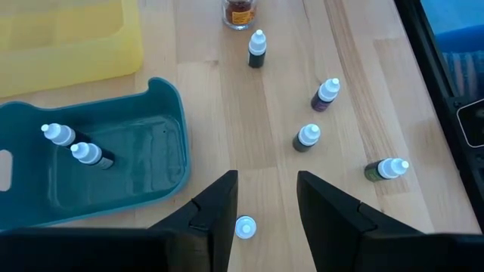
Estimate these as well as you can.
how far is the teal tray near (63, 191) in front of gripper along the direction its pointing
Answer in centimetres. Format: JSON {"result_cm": 10.2}
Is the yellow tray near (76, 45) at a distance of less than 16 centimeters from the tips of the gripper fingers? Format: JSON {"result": false}
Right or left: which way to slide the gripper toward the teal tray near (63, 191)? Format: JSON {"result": "left"}
